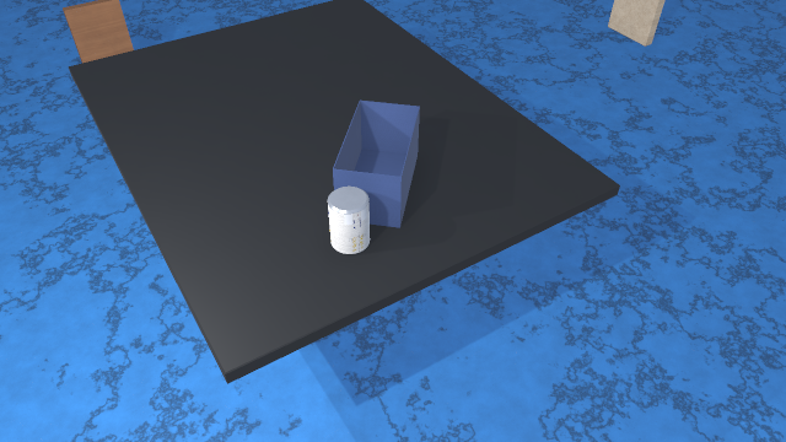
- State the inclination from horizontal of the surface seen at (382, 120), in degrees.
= 90
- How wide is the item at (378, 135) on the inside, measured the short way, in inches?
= 4.9
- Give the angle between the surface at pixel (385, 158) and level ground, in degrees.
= 0
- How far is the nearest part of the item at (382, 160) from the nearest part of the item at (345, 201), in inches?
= 0.7
